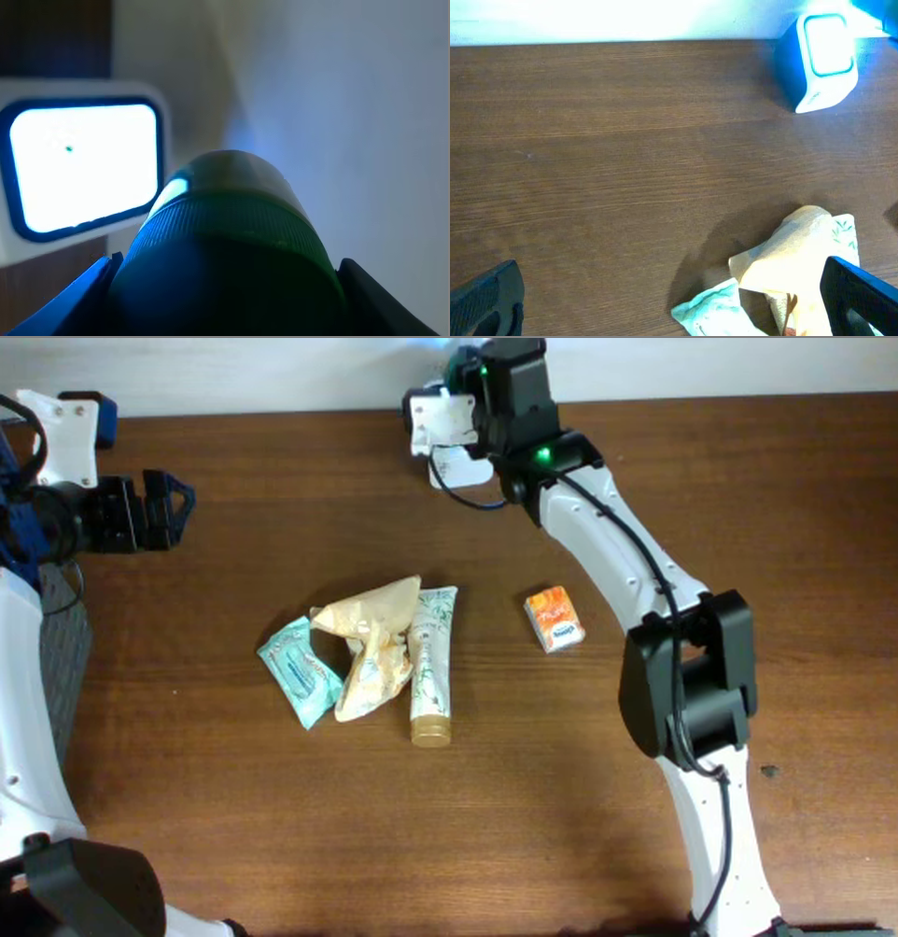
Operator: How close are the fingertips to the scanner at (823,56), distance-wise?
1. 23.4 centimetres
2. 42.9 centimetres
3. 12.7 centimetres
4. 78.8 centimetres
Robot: 2
